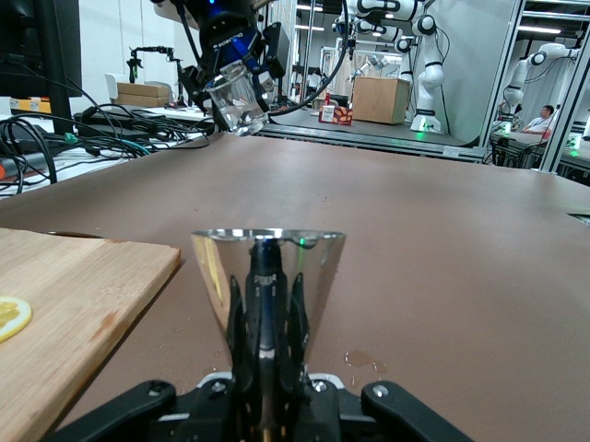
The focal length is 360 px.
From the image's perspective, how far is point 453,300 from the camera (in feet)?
1.140

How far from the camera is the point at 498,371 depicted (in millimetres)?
259

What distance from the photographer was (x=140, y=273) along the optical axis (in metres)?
0.306

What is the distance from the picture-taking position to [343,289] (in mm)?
347

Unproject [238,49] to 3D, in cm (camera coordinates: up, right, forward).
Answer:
(20.5, -7.0, 41.4)

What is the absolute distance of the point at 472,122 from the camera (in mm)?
2013

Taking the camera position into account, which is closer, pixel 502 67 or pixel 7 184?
pixel 7 184

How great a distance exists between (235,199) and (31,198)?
0.283 metres

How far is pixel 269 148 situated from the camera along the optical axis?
1.131 m

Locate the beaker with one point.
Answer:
(234,91)

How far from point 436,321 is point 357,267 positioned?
0.356 feet

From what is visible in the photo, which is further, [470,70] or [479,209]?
[470,70]

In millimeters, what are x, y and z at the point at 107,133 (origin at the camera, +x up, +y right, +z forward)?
(239, -502, 934)

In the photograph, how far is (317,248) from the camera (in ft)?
0.337

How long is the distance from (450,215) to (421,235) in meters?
0.148

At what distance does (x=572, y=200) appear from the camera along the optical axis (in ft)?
2.769

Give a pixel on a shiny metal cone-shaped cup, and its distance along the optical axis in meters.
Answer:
(267, 271), 0.098 meters

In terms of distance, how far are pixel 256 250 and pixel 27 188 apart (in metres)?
0.606

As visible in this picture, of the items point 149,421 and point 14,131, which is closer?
point 149,421
